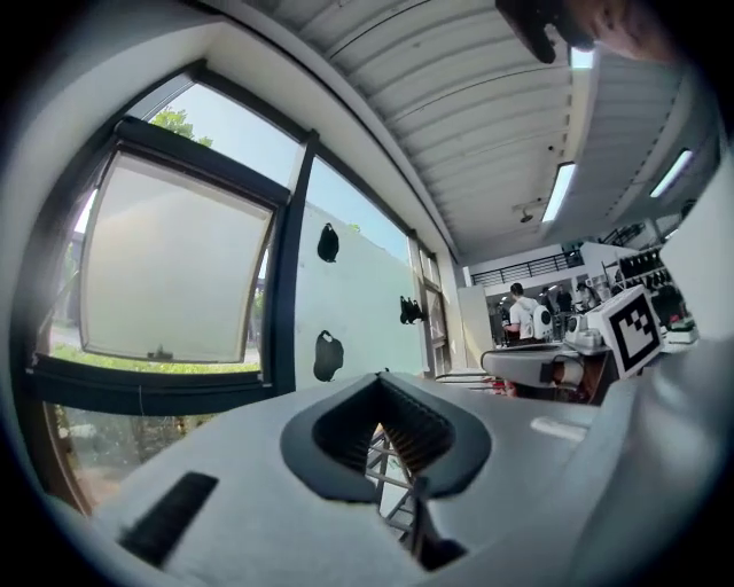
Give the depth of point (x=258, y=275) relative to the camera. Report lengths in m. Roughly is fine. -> 0.69 m.
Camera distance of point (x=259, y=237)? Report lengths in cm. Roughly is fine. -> Estimated at 73 cm.
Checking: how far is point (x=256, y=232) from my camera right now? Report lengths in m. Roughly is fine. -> It's roughly 0.71 m from the lens.
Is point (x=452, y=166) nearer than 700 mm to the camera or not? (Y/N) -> N
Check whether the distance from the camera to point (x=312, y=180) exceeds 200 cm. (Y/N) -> N
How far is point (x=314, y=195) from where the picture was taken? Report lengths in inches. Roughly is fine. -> It's 40 in away.
